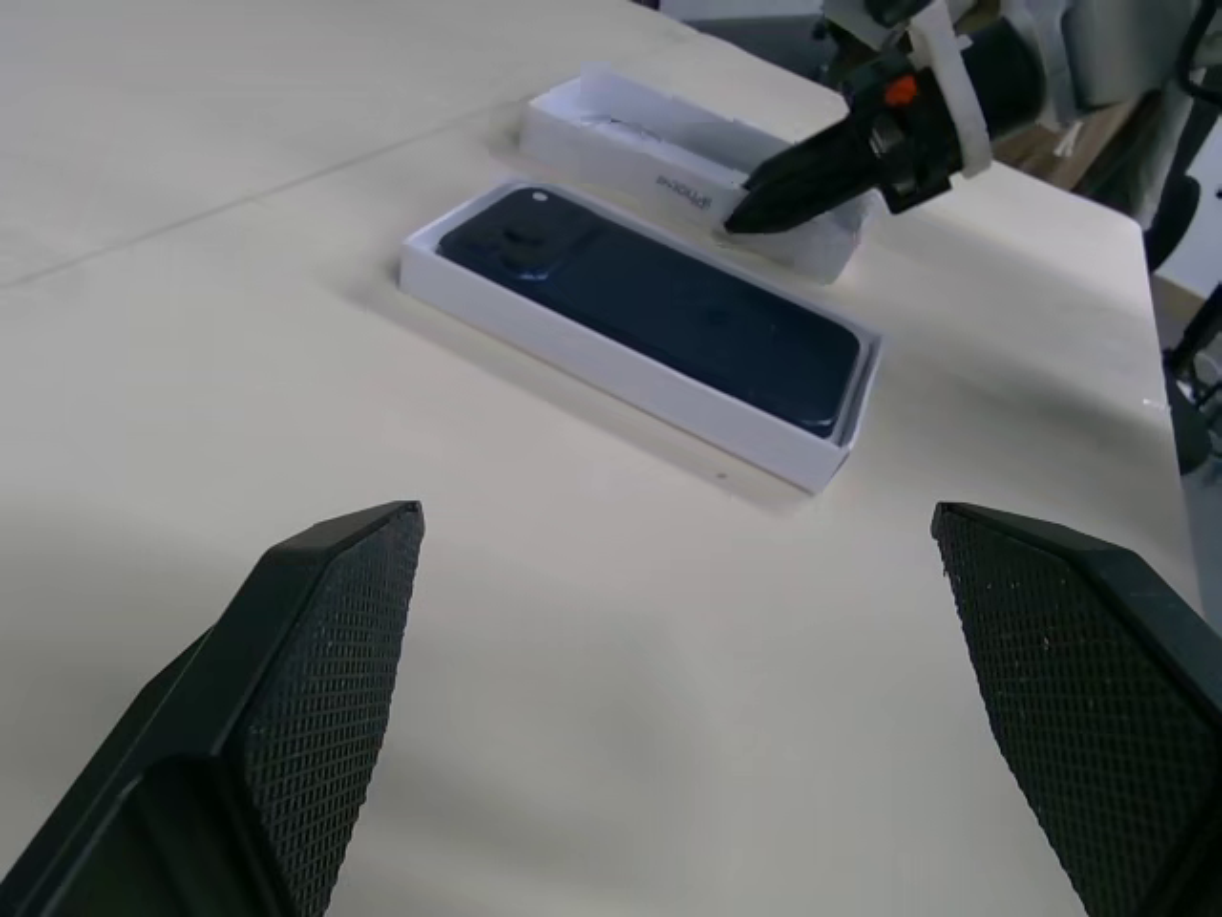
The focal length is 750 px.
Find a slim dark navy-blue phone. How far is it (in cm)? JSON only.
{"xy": [592, 277], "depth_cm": 27.5}
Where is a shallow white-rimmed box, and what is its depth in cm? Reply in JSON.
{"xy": [638, 381], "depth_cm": 25.5}
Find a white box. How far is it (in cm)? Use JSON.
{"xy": [608, 132], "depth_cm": 37.8}
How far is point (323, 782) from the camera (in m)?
0.07
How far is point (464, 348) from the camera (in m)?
0.26
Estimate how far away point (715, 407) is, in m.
0.25
